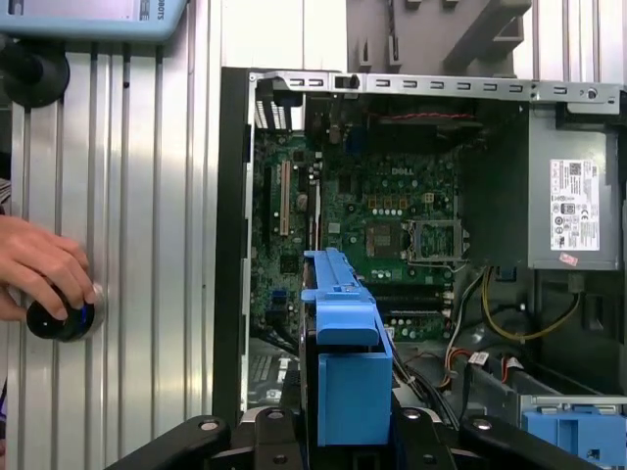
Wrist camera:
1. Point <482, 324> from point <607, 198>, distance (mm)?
206
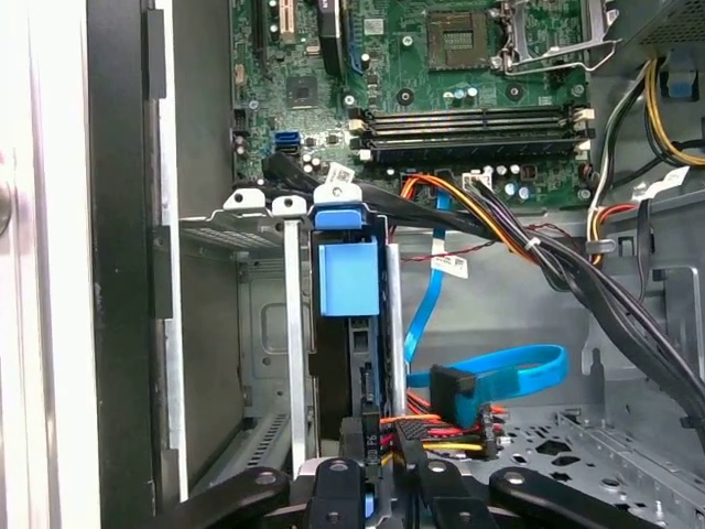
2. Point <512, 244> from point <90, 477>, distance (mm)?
337
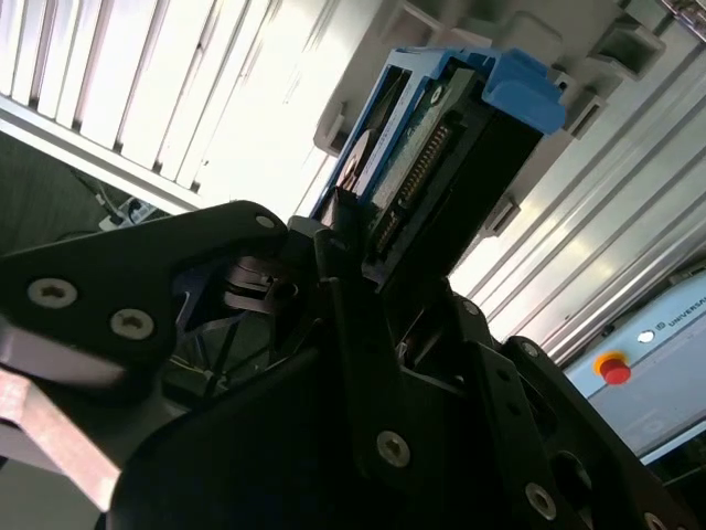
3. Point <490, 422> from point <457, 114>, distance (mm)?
72
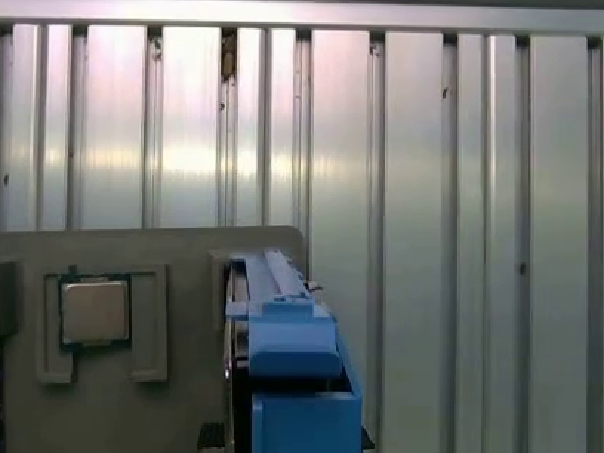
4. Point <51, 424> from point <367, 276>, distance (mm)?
182
